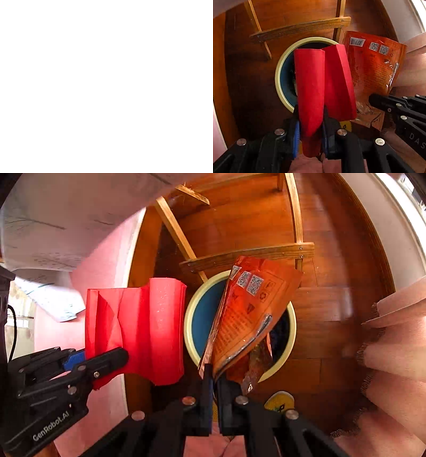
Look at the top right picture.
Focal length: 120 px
closer to viewer the folded red paper sheet at (311, 86) vs pixel (234, 44):
The folded red paper sheet at (311, 86).
Euclidean distance the folded red paper sheet at (311, 86) to pixel (279, 141):
4 cm.
nearer to lens (pixel (279, 141) / pixel (227, 76)):
Pixel (279, 141).
true distance pixel (237, 90) to pixel (227, 76):
10 cm.
viewer distance to pixel (236, 65):
52 cm.
closest to lens, pixel (237, 90) or pixel (352, 23):
Pixel (237, 90).
pixel (268, 103) distance from viewpoint:
55 cm.
